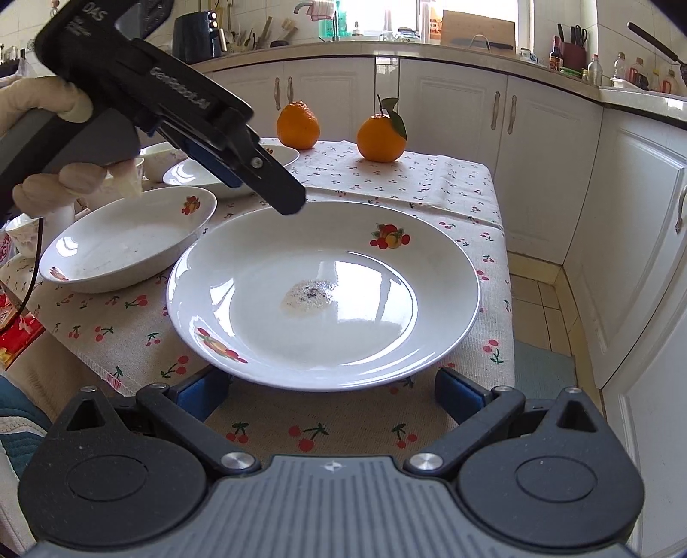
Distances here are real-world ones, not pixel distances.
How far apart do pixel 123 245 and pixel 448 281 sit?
0.946 ft

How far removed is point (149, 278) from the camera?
0.721 feet

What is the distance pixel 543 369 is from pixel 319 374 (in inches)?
36.75

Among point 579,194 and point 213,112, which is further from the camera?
point 579,194

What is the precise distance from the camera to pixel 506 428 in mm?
72

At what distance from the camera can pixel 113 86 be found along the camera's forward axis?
104 millimetres

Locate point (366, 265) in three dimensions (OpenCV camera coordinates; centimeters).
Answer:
(2.4, -2.1, 22.7)

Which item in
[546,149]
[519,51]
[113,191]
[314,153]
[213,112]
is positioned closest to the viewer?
[213,112]

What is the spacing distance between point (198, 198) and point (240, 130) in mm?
202

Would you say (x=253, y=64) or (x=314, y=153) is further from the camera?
(x=253, y=64)

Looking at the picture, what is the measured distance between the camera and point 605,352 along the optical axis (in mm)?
615

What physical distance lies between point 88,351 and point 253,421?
12.7 centimetres

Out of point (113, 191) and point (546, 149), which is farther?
point (546, 149)

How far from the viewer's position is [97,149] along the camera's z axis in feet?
0.423

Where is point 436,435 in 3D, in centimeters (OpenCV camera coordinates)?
(4.7, 6.3, 12.9)

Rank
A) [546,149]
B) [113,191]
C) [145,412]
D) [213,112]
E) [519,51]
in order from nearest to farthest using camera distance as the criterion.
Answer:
[145,412] → [213,112] → [113,191] → [546,149] → [519,51]

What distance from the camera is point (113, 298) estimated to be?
20.4 cm

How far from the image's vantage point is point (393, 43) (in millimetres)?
810

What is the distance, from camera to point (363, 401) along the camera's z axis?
14.6 cm

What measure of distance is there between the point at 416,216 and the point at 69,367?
1.109 feet

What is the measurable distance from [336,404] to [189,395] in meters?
0.069

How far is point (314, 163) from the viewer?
1.535 ft

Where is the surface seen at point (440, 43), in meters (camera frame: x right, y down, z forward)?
(0.495, -1.147, 1.067)
